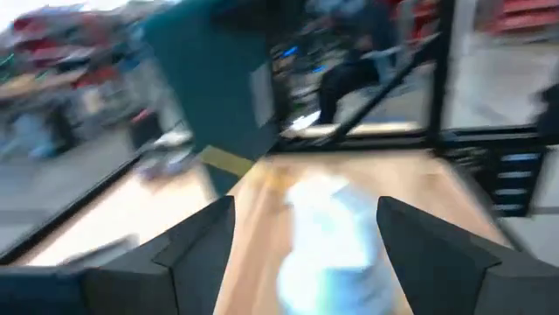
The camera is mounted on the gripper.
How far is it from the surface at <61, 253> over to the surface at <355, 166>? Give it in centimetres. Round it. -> That's roughly 56 centimetres.
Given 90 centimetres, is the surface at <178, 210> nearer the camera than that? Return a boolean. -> True
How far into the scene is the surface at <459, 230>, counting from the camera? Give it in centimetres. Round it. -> Its depth is about 8 centimetres.
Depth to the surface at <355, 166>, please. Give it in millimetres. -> I'd say 615 millimetres.
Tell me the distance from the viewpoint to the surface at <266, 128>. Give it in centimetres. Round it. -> About 30 centimetres.
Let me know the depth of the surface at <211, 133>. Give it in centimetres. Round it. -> About 25 centimetres from the camera.
